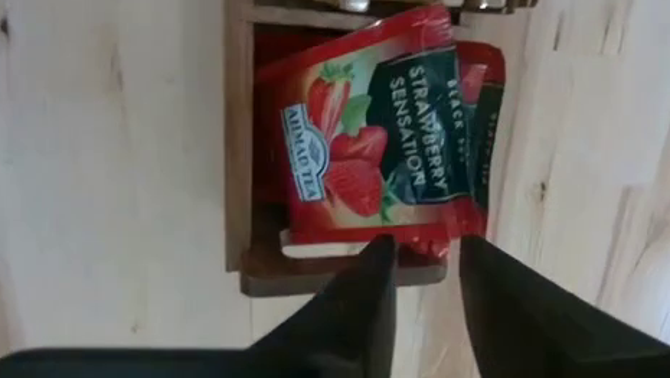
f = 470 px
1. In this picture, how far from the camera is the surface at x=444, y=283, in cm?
About 24.0 centimetres
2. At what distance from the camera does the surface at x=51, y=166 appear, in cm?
About 18.4 centimetres
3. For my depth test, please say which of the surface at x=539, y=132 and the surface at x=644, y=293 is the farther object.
The surface at x=644, y=293
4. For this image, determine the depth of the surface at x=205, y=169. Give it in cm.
About 19.5 centimetres
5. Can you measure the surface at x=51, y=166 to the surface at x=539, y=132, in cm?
About 20.8 centimetres
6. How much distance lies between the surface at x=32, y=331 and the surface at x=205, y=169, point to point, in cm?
About 9.8 centimetres
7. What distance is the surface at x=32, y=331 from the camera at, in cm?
About 20.7 centimetres
